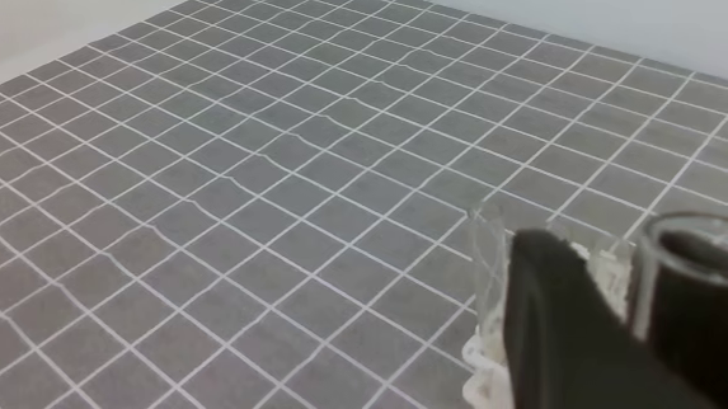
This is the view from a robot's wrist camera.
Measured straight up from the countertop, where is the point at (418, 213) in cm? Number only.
0.0
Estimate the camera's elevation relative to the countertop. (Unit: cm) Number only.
35.6
